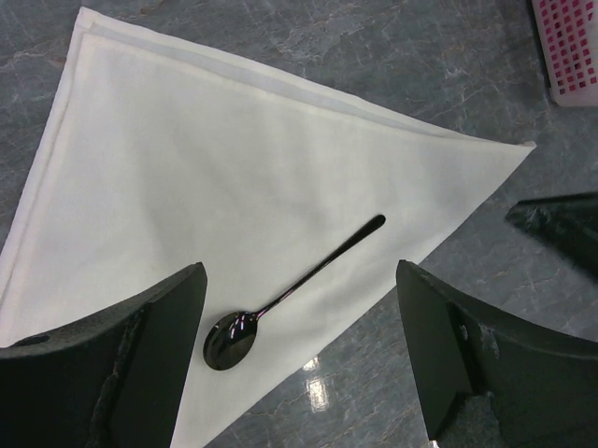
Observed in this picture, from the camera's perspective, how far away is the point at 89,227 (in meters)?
0.276

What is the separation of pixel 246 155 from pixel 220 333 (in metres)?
0.151

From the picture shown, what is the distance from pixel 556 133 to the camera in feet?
1.518

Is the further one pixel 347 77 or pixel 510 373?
pixel 347 77

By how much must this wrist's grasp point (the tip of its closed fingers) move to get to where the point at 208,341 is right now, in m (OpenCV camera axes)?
(-0.074, 0.074, 0.142)

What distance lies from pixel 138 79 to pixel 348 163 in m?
0.195

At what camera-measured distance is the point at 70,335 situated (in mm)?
77

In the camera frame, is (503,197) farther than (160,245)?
Yes

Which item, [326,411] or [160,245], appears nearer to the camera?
[160,245]

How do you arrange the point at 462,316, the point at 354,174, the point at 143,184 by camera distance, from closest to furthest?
the point at 462,316
the point at 143,184
the point at 354,174

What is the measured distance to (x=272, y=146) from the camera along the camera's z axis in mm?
328

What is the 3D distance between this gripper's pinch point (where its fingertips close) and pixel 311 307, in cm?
19.8

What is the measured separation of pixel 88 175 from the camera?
0.276 metres

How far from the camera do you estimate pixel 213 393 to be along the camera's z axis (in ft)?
0.996

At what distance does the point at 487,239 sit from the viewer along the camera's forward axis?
41.8cm

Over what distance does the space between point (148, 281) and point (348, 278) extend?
0.178m

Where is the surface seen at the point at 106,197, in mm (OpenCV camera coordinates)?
(-153, -22, 280)

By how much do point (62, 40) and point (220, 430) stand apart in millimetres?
331

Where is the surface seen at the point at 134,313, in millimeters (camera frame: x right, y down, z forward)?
(-43, 22, 92)

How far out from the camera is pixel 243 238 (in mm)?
317

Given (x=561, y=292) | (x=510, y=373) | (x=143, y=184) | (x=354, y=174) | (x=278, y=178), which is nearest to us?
(x=510, y=373)

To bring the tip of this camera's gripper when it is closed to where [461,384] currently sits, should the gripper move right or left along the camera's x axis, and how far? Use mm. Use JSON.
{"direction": "right", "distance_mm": 40}

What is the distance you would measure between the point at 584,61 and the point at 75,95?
505mm

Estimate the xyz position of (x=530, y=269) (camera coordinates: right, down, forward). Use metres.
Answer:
(0.275, 0.053, 0.442)

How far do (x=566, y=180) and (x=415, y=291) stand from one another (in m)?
0.463

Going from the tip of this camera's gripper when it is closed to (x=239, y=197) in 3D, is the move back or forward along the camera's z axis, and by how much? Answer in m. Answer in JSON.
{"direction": "forward", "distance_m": 0.168}

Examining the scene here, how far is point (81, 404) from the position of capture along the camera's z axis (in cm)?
6.7
